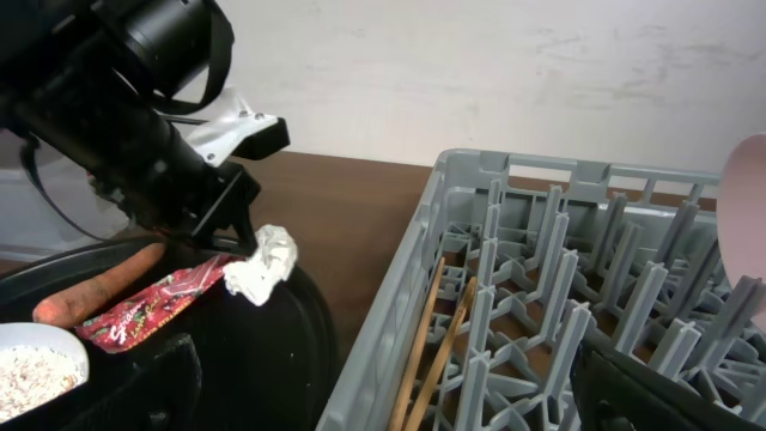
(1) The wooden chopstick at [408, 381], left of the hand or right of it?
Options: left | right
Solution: right
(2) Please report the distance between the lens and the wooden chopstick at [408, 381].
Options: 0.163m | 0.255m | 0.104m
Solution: 0.255m
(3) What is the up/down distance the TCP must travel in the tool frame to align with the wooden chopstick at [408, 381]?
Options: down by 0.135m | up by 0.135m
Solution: down by 0.135m
